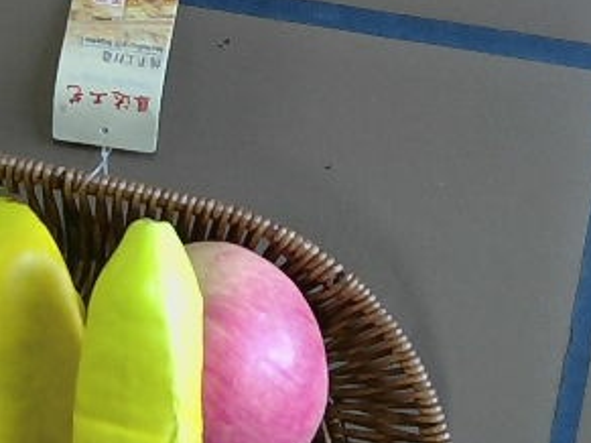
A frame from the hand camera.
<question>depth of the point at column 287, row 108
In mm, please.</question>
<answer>373 millimetres.</answer>
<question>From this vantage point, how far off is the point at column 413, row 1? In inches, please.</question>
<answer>14.6 inches.</answer>
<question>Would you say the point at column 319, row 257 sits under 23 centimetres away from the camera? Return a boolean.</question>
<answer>False</answer>
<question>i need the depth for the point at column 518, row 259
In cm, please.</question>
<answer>37.5 centimetres.</answer>
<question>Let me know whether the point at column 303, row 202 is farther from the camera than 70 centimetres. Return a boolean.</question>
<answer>False</answer>
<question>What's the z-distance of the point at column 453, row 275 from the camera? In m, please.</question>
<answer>0.375 metres.</answer>
